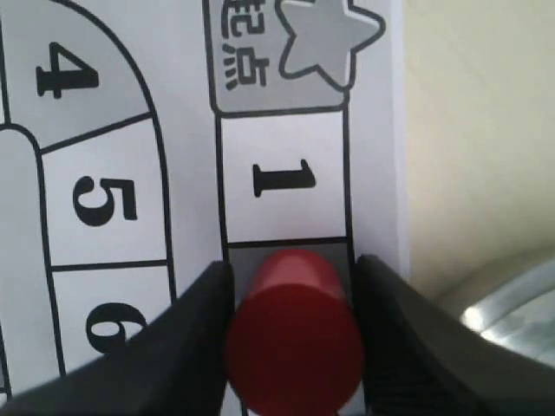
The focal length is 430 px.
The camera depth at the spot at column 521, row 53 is 0.149 metres.
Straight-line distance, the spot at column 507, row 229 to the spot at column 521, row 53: 0.061 metres.
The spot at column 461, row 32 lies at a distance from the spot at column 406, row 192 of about 0.059 metres.
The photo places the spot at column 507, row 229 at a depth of 0.153 metres.
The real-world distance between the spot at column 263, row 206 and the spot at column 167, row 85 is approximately 0.056 metres.
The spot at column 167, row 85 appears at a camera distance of 0.154 metres.
